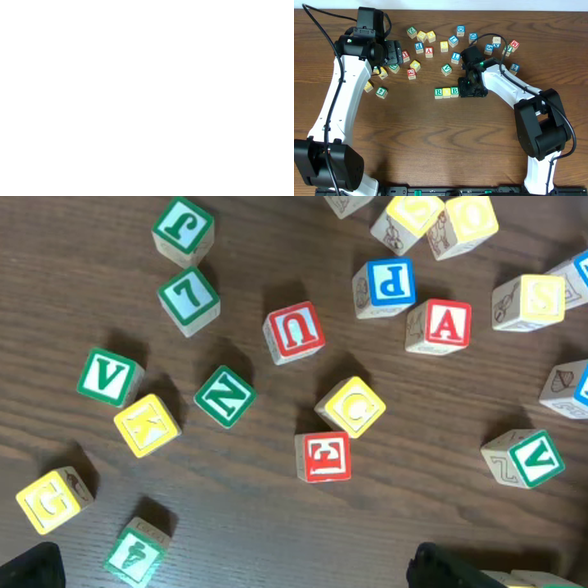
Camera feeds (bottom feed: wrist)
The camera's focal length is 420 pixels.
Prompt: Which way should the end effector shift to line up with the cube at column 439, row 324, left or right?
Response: Going by the photo, right.

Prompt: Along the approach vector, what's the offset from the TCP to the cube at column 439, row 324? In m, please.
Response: The cube at column 439, row 324: 0.197m.

